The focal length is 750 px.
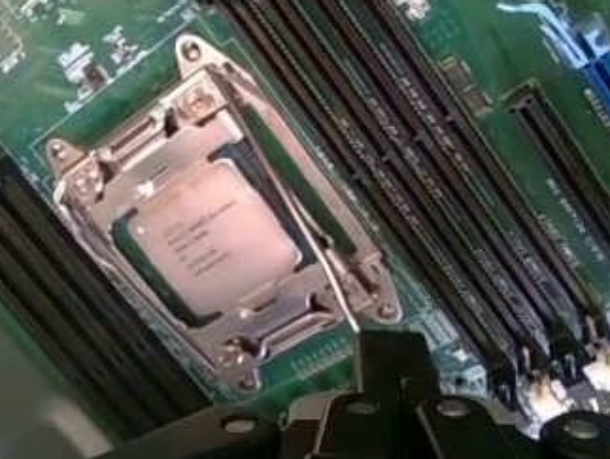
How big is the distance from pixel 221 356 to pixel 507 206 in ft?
0.334

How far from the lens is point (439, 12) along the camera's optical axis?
18.5 centimetres

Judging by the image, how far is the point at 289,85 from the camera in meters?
0.198

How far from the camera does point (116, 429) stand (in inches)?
10.69

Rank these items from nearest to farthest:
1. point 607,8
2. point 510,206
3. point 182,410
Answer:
point 607,8 → point 510,206 → point 182,410

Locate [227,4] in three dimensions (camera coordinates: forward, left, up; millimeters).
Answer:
(190, 20, 59)

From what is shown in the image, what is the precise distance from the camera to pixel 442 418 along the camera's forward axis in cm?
11.0

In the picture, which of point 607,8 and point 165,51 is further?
point 165,51

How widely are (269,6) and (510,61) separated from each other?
0.210 feet

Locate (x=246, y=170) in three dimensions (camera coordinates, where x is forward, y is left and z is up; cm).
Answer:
(21.2, 1.6, 1.7)

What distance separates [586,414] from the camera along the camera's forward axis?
0.357 feet

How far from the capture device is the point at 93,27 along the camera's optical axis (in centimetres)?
20.9

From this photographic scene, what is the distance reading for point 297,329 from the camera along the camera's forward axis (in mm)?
232

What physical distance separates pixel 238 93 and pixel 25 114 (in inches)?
2.77

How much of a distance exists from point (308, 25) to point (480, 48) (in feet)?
0.148

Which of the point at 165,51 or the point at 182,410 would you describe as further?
the point at 182,410

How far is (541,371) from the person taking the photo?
8.34 inches

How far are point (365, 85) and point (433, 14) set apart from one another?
2.6 cm

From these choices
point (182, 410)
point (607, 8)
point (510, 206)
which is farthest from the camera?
point (182, 410)

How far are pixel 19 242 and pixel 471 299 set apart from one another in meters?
0.144

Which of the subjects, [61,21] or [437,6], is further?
[61,21]

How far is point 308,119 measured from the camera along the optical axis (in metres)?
0.200

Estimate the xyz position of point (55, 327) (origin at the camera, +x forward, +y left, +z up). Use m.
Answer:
(0.256, 0.083, -0.032)
